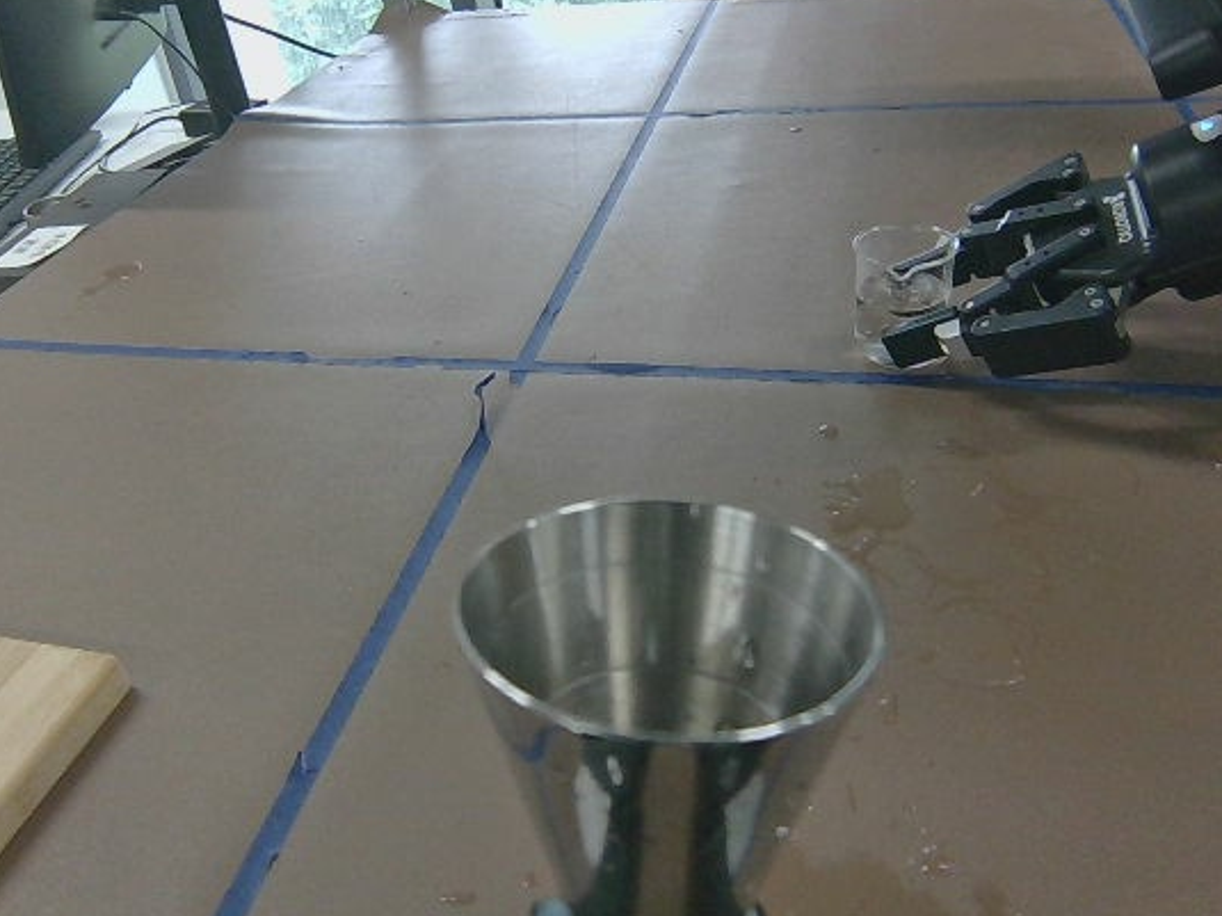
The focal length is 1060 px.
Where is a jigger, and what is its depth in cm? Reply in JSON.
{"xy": [670, 654], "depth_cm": 20.8}
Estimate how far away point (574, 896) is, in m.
0.196
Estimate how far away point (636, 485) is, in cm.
47.8
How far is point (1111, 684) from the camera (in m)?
0.357
